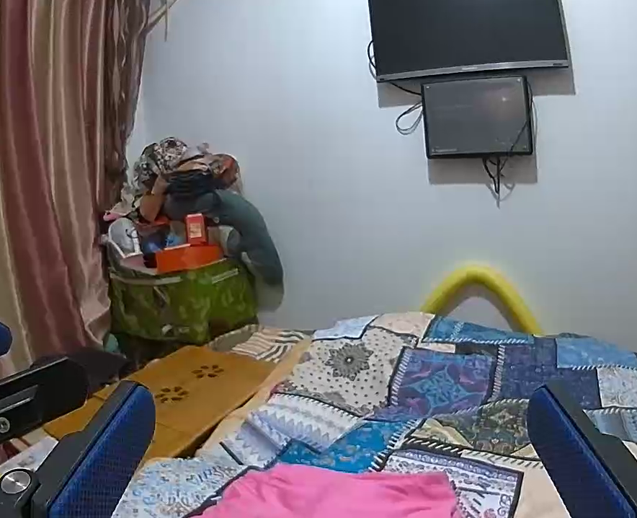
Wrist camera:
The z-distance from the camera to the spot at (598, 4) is one hundred twenty-one centimetres.
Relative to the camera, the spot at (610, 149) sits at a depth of one hundred thirty-three centimetres.
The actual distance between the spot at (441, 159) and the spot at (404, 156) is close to fifteen centimetres.
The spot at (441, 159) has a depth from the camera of one hundred sixty-four centimetres.
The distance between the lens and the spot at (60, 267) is one hundred sixty-nine centimetres.
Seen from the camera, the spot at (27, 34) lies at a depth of one hundred fifty centimetres.
